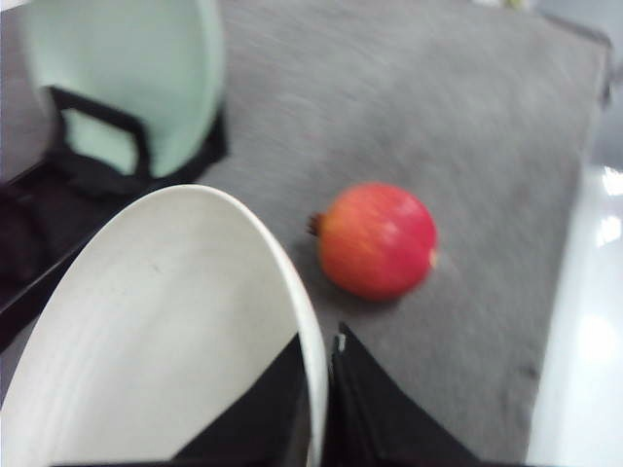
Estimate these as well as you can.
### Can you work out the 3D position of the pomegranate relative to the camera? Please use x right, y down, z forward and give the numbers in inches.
(1.3, 0.0, 10.6)

